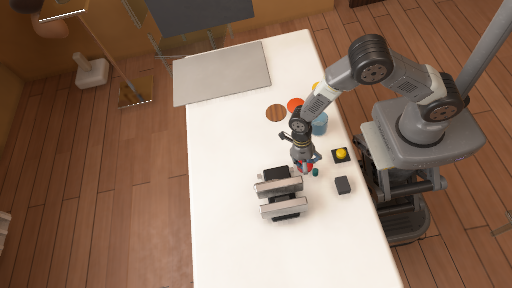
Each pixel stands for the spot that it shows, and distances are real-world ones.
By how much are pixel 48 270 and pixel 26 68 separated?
1.839 m

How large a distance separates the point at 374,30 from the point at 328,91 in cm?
207.4

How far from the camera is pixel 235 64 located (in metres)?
1.465

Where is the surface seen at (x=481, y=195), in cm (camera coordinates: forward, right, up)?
(175.3, 129.5, -29.6)

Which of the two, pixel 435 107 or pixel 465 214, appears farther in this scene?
pixel 465 214

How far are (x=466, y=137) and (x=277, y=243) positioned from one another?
2.244ft

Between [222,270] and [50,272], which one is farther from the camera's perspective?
[50,272]

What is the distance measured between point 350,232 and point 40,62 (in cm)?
296.8

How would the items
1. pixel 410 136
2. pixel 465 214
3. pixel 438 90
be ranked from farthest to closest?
pixel 465 214 → pixel 410 136 → pixel 438 90

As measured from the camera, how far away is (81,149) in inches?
93.12

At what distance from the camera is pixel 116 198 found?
210.5 cm

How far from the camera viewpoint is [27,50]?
8.470 feet

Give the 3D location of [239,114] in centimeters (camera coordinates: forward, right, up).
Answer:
(132.8, -7.2, 12.8)

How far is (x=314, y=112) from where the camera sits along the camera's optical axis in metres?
0.845

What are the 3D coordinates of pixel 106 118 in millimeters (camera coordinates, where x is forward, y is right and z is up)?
(2485, -1216, 207)

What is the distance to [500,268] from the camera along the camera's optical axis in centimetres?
156.4

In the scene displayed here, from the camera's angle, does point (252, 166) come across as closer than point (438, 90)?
No

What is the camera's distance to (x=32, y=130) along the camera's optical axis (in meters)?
2.544

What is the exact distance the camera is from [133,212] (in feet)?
6.671

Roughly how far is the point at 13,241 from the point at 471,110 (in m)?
3.191

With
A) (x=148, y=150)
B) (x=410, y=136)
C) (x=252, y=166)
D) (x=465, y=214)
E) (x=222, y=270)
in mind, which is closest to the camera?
(x=410, y=136)

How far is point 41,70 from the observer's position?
2777mm

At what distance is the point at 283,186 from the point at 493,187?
4.933 feet
